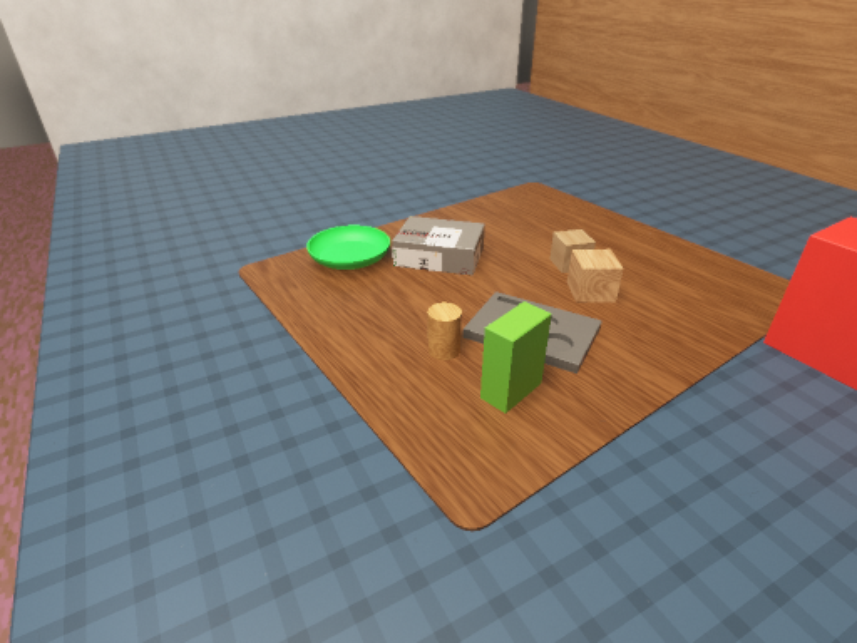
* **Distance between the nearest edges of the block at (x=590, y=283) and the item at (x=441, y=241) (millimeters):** 84 mm
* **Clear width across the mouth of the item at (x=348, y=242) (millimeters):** 77 mm
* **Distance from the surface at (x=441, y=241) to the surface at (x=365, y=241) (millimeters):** 95 mm
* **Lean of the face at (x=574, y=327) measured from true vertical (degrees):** 90 deg
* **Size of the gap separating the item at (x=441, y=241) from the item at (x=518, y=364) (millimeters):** 136 mm
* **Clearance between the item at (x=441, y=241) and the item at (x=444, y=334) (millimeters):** 102 mm
